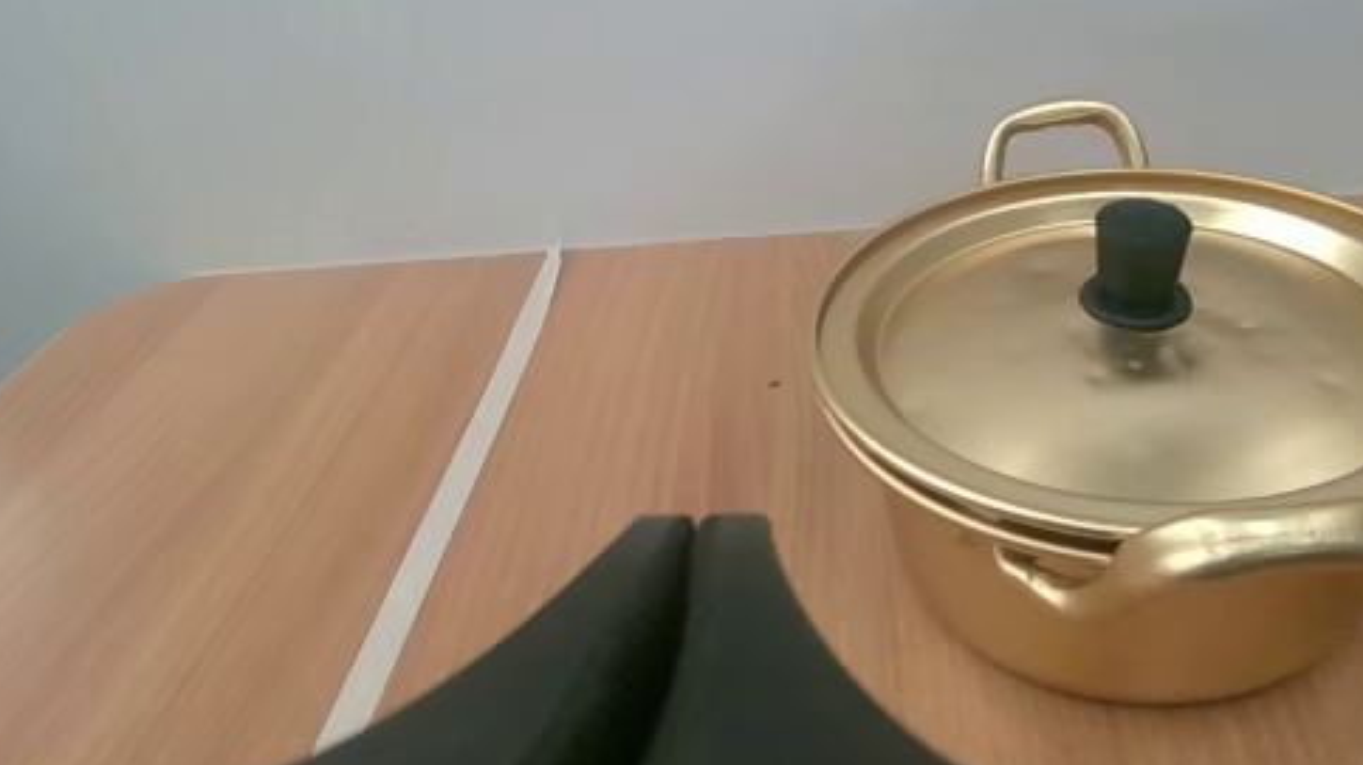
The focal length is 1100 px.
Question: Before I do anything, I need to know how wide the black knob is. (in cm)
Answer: 2.1 centimetres.

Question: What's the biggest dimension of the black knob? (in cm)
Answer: 3.2 centimetres.

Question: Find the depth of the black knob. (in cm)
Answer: 26.5 centimetres.

